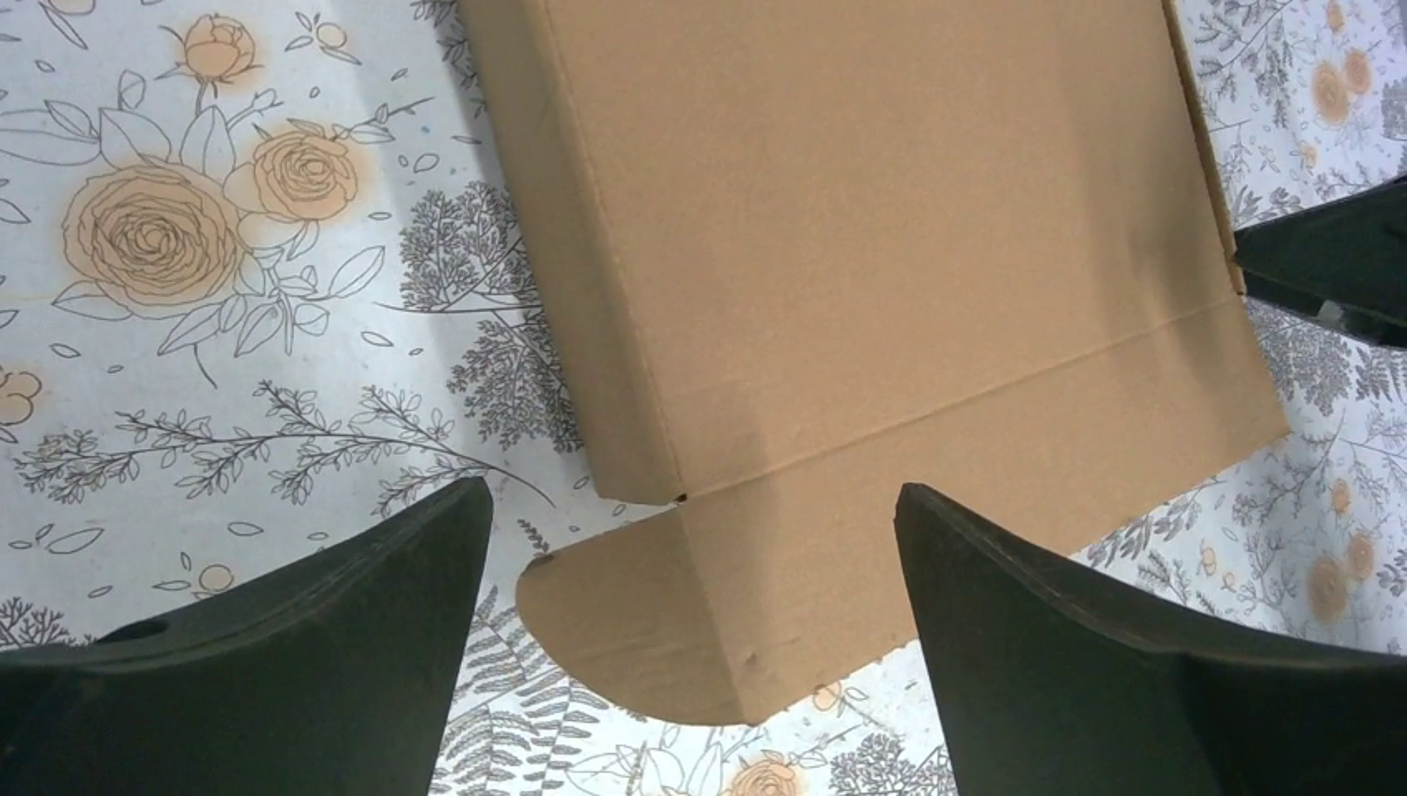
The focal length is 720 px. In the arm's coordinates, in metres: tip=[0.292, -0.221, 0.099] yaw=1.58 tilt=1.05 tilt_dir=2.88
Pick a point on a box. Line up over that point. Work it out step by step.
Box: at (876, 232)
Going straight down, the gripper lands at: (627, 493)
Offset right in the image ~ 0.070 m
Offset up in the image ~ 0.075 m
Image right, in the arm's axes = (cos(yaw), sin(yaw)) = (cos(1.58), sin(1.58)) = (-0.009, 1.000)
Image up, in the arm's axes = (-sin(yaw), cos(yaw)) = (-1.000, -0.009)
Move = offset right * image right + offset up * image up = 0.070 * (-0.009, 1.000) + 0.075 * (-1.000, -0.009) = (-0.076, 0.069) m
Target = tip + move = (0.292, -0.221) + (-0.076, 0.069) = (0.216, -0.152) m
Length of the move = sqrt((-0.076)**2 + 0.069**2) = 0.103 m
Lined up to begin with (within 0.02 m)? 0.103 >= 0.02, so no
